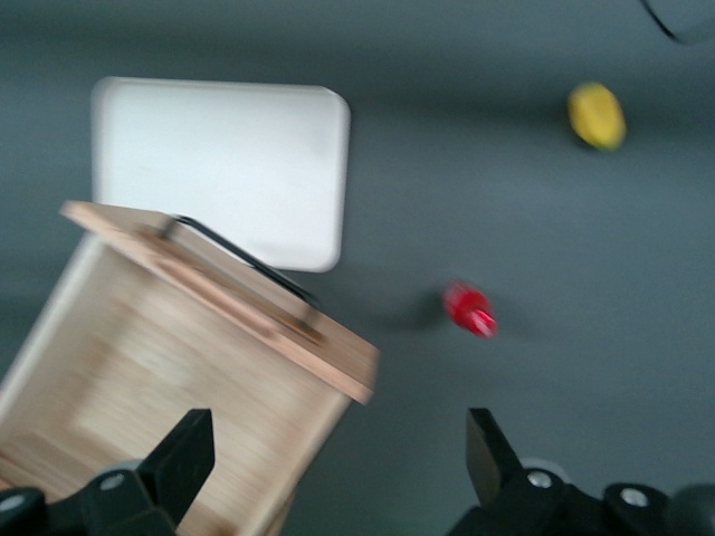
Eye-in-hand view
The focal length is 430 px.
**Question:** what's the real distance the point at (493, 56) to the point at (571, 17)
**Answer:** 11.8 centimetres.

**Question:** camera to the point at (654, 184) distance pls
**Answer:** 61.3 centimetres.

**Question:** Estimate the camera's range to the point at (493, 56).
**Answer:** 60.4 centimetres.

